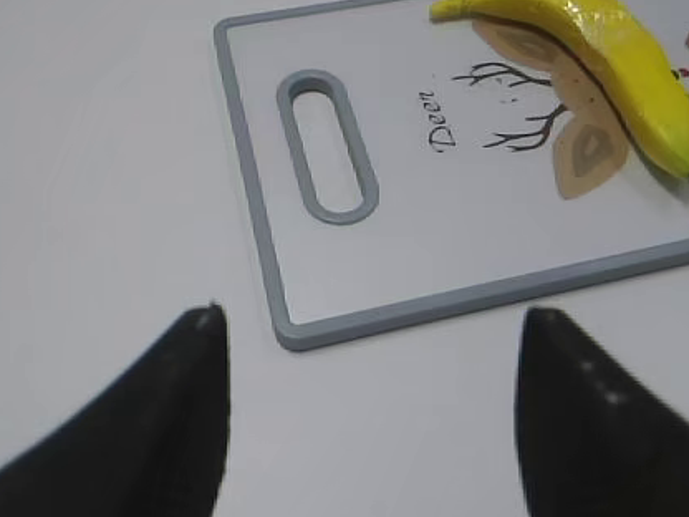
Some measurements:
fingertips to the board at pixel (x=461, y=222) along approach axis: 27.5cm
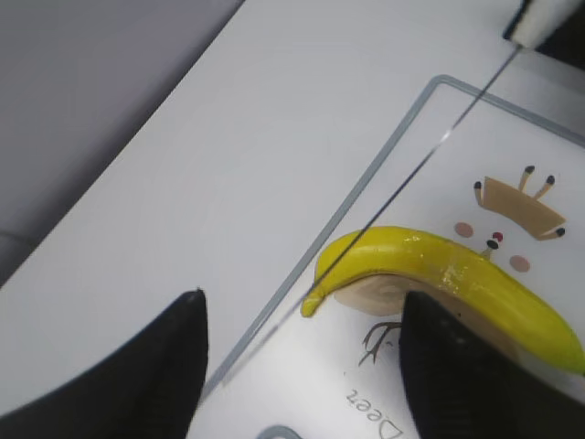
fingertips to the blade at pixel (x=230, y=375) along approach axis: 17.8cm
